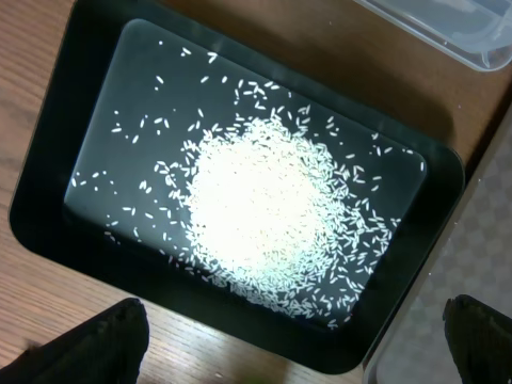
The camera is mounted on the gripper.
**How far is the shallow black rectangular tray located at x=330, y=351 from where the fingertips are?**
~208 mm

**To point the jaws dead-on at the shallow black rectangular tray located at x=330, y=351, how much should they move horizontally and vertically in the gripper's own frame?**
right: 30 mm and down: 165 mm

